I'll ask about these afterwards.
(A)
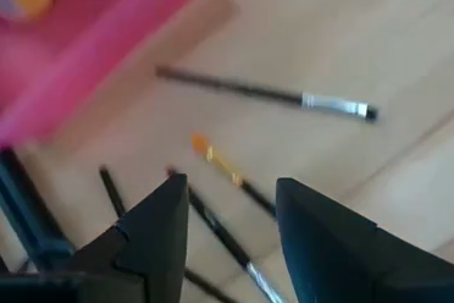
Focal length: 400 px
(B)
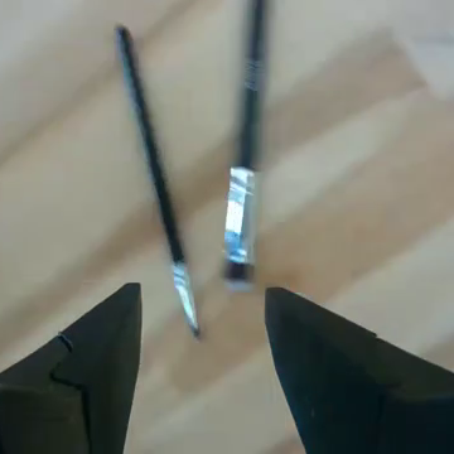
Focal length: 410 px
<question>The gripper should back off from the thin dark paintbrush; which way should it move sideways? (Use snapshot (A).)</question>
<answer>Left</answer>
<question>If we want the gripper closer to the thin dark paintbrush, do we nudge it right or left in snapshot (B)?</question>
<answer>Left</answer>
